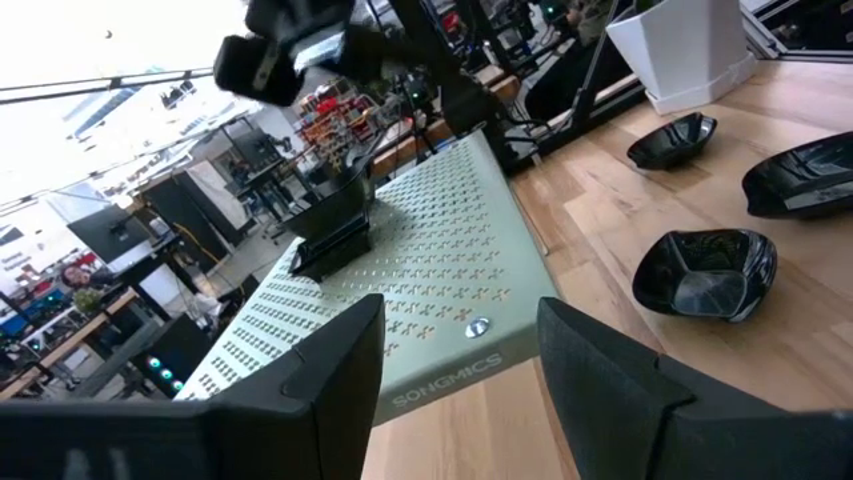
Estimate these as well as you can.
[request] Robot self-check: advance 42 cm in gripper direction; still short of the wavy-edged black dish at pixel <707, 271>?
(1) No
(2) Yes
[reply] 1
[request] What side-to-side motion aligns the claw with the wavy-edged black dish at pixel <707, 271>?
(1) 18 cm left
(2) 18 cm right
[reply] 2
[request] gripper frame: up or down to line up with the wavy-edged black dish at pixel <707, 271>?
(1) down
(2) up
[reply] 1
